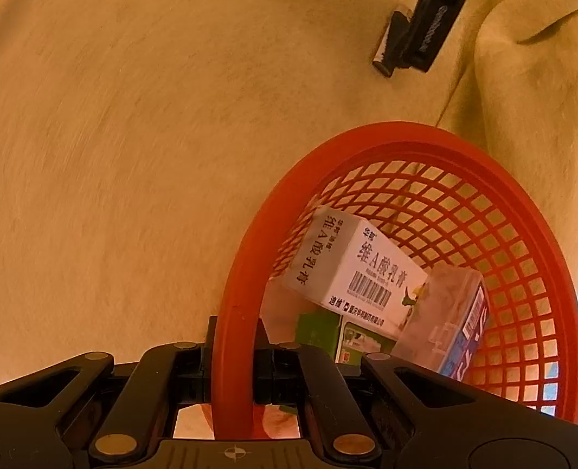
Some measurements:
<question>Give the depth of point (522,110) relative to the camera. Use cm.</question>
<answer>Its depth is about 31.0 centimetres.</answer>
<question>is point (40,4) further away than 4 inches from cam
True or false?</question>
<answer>True</answer>
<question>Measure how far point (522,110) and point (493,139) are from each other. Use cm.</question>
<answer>Best guess: 4.3 centimetres.</answer>
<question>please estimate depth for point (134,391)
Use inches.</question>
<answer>2.8 inches or so.</answer>
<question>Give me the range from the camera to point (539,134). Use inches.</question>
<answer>Estimated at 11.4 inches.</answer>
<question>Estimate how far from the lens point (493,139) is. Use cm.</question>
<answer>That's 33.8 centimetres.</answer>
